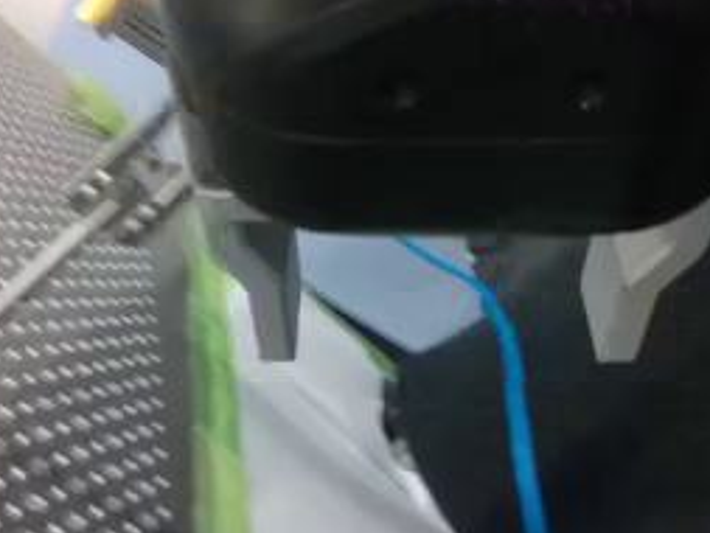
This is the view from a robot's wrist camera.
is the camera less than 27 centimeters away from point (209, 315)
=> No.
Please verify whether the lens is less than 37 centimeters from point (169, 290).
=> No.
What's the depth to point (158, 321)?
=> 54.0 centimeters.
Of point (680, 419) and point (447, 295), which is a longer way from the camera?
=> Point (447, 295).
